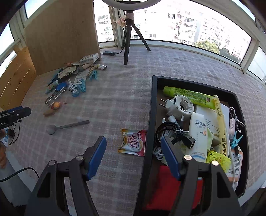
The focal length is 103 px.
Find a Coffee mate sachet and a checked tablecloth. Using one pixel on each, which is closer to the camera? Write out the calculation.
Coffee mate sachet: pixel (133, 141), depth ≈ 22.9 cm
Checked tablecloth: pixel (116, 93), depth ≈ 30.8 cm
Depths: 22.9 < 30.8
Closer to the camera: Coffee mate sachet
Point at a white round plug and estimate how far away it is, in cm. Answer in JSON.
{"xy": [180, 106], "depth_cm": 21.3}
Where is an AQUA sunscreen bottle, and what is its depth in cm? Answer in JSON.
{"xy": [199, 133], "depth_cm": 16.5}
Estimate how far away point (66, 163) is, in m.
0.066
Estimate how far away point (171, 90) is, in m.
0.260
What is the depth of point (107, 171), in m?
0.201
